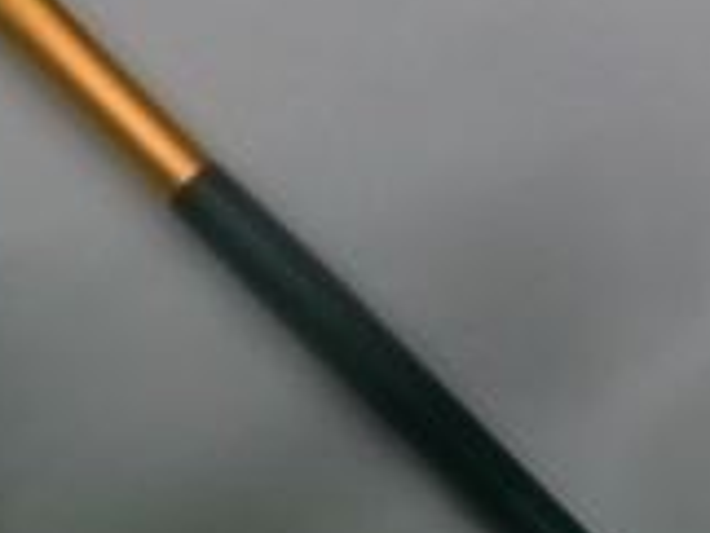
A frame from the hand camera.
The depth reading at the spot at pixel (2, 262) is 10 centimetres.
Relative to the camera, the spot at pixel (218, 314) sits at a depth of 11 centimetres.
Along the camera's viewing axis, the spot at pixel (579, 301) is 12 centimetres out.
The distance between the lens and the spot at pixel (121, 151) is 11 centimetres.
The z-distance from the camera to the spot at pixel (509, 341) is 12 centimetres.
